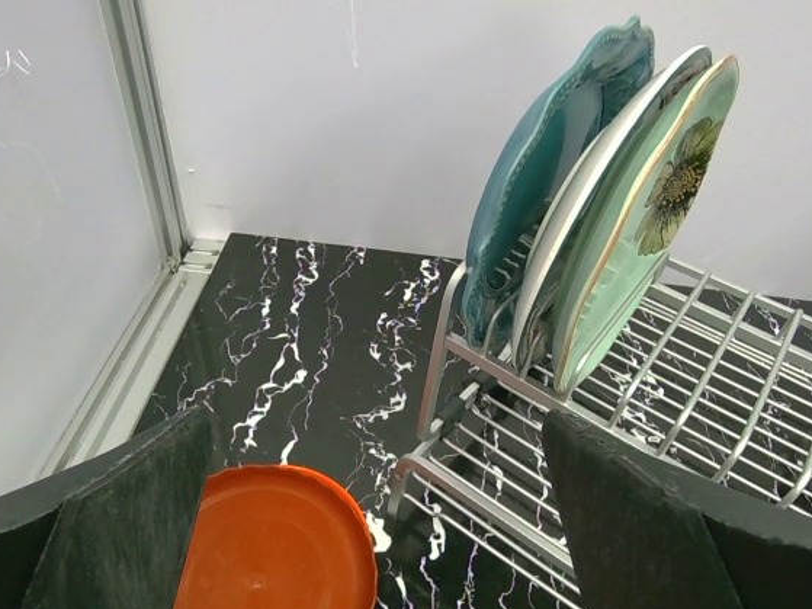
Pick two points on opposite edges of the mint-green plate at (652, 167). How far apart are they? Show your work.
True size ≈ 16.2 cm
Edge pixels: (553, 380), (710, 67)
Size in pixels = √((710 - 553)² + (380 - 67)²) = 350 px
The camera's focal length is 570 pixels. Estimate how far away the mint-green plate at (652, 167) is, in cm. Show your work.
Depth = focal length × true size / size in pixels = 570 × 16.2 / 350 = 26.4 cm
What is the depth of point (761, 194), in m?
0.663
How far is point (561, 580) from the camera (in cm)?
45.9
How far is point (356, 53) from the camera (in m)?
0.587
